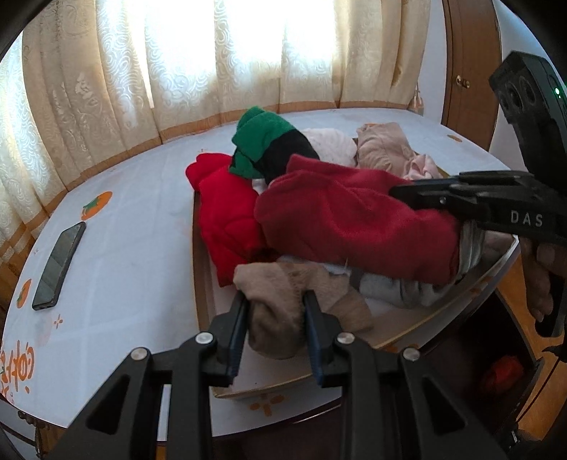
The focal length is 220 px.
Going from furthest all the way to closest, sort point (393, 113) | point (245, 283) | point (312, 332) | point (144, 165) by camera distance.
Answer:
point (393, 113)
point (144, 165)
point (245, 283)
point (312, 332)

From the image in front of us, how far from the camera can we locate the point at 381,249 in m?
0.111

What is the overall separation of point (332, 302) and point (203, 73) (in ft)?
1.749

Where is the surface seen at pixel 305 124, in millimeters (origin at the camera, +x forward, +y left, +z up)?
(461, -51, 242)

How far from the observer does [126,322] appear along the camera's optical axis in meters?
0.141

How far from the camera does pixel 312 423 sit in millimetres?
92

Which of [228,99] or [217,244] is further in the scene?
[228,99]

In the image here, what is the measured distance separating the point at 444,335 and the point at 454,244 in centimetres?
7.7

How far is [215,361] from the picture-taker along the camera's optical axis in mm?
65

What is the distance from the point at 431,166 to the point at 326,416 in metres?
0.219

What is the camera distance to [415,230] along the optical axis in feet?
0.342

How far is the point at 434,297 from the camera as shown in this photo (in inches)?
4.57

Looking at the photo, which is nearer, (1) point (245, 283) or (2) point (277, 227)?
(1) point (245, 283)

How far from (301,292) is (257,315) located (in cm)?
2.7

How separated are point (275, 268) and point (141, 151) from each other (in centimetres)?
54.8

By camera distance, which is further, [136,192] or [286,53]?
[286,53]

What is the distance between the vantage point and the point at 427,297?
0.118m

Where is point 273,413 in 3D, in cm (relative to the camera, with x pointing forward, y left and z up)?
(9.6, 0.5, -10.8)

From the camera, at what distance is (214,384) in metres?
0.060

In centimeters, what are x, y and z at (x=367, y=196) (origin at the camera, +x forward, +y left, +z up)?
(11.9, -4.8, 1.9)

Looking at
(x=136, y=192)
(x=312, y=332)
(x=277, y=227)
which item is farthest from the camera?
(x=136, y=192)

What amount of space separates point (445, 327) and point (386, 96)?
0.732 metres

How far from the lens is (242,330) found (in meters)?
0.088
